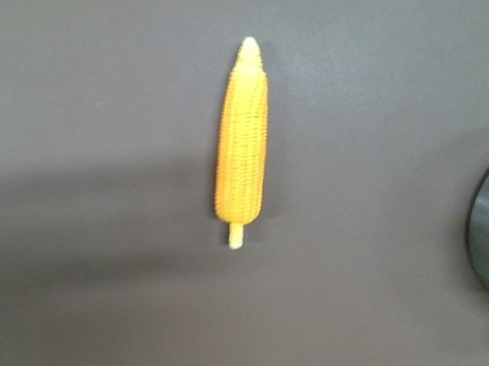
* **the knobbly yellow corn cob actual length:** 21.7 cm
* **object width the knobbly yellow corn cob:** 5.0 cm
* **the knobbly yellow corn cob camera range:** 40.1 cm
